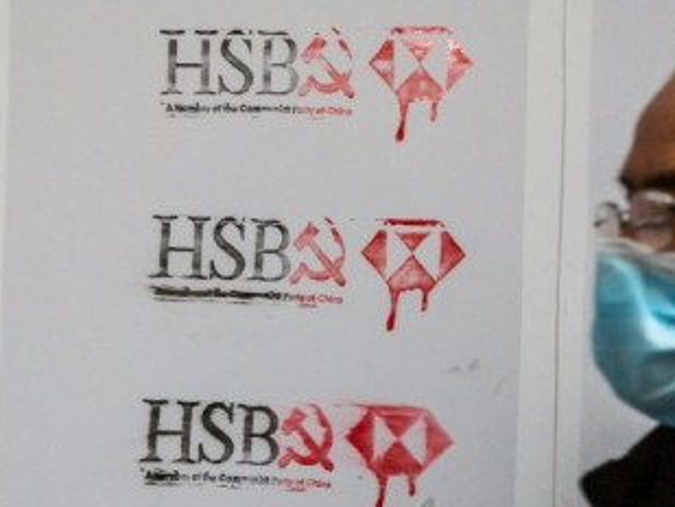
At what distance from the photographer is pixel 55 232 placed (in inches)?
92.0

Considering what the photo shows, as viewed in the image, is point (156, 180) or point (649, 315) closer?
point (649, 315)

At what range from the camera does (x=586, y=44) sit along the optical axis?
2269 mm

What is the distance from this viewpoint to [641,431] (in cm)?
230

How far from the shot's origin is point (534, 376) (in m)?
2.30

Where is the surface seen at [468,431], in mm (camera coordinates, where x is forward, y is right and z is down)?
(2312, 200, 272)

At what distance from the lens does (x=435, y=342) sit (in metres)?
2.31

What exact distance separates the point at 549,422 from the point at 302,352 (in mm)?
392

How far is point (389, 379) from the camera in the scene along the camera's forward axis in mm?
2316

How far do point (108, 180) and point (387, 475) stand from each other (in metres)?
0.63

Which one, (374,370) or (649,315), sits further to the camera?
(374,370)

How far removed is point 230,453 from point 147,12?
0.70 meters

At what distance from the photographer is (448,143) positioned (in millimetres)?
2295

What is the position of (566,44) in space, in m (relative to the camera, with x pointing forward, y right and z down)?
(2.27, 0.35, -0.32)

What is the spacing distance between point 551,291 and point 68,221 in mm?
760

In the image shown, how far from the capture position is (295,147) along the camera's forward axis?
2.32 meters

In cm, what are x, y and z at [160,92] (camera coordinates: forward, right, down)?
(233, -28, -25)

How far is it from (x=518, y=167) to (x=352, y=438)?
19.3 inches

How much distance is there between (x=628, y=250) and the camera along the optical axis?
69.6 inches

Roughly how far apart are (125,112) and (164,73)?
9 centimetres

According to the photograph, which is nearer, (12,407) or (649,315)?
(649,315)
